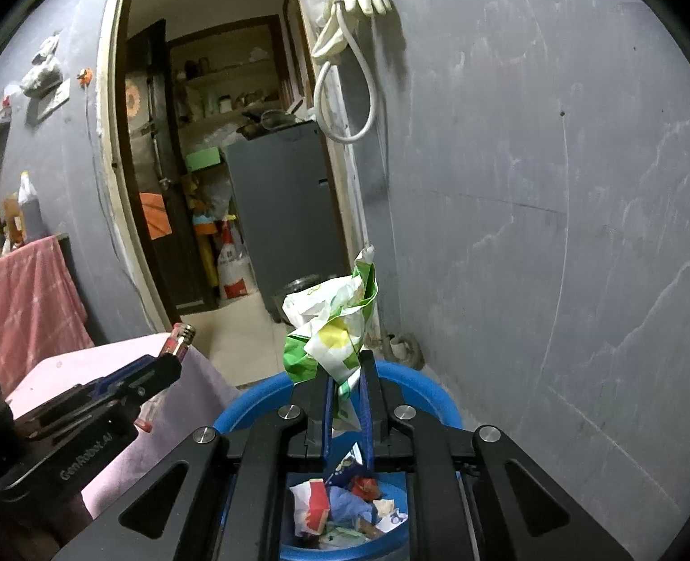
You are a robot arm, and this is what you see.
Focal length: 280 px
range point (471, 280) to the bin at (427, 391): 34.6 centimetres
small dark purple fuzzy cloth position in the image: Not in the image
